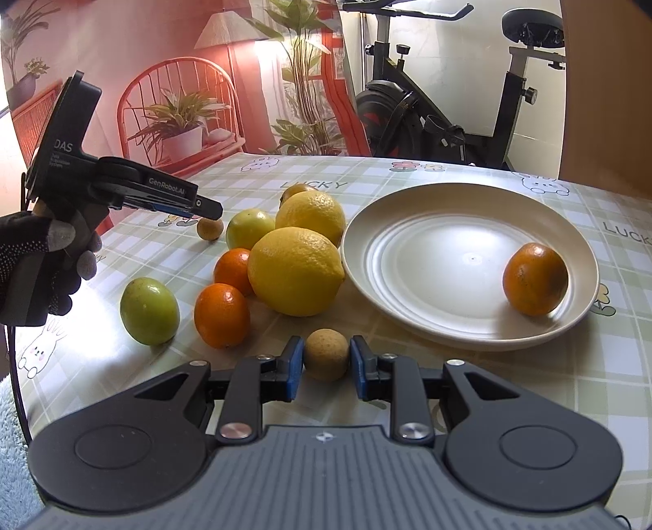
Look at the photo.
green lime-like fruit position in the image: (150, 311)
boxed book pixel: Boxed book not visible.
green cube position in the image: No green cube in this image.
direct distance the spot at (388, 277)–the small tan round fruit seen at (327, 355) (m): 0.102
